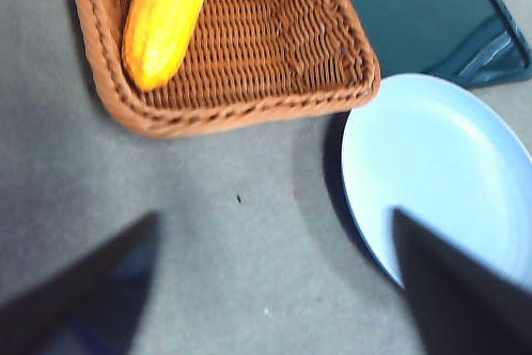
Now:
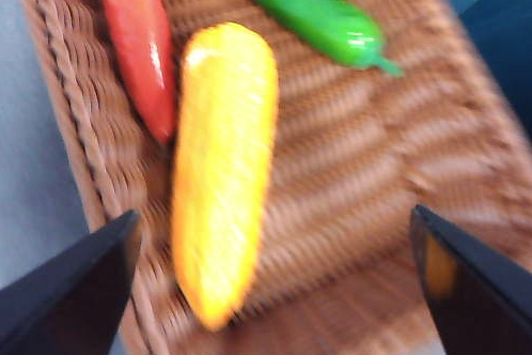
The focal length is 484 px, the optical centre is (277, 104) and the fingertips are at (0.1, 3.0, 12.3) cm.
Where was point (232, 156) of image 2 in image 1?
out of view
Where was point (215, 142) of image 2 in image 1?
out of view
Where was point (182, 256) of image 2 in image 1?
[133, 38]
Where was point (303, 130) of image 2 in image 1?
[223, 20]
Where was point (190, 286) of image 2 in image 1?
[136, 56]
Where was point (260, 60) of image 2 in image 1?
out of view
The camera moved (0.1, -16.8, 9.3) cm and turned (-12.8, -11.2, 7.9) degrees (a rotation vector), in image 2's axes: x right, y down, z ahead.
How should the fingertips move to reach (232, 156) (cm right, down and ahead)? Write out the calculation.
In image 1: out of view, so can't triangulate
Depth ≈ 22.0 cm
Right of the camera = (x - centre x) * depth / focal length = (232 - 277) * 22.0 / 484 = -2.0 cm
Down from the camera = (y - centre y) * depth / focal length = (156 - 104) * 22.0 / 484 = 2.4 cm
From the fingertips = (right, down, depth) - fingertips = (-2.0, 2.4, 22.0) - (0.1, 3.0, 12.3) = (-2.1, -0.6, 9.7) cm
Would closing now pinch that exact spot? no
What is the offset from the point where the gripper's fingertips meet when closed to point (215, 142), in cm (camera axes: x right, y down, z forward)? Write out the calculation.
In image 1: out of view, so can't triangulate
Depth ≈ 22.2 cm
Right of the camera = (x - centre x) * depth / focal length = (215 - 277) * 22.2 / 484 = -2.8 cm
Down from the camera = (y - centre y) * depth / focal length = (142 - 104) * 22.2 / 484 = 1.7 cm
From the fingertips = (right, down, depth) - fingertips = (-2.8, 1.7, 22.2) - (0.1, 3.0, 12.3) = (-2.9, -1.3, 9.9) cm
Would closing now pinch that exact spot? no
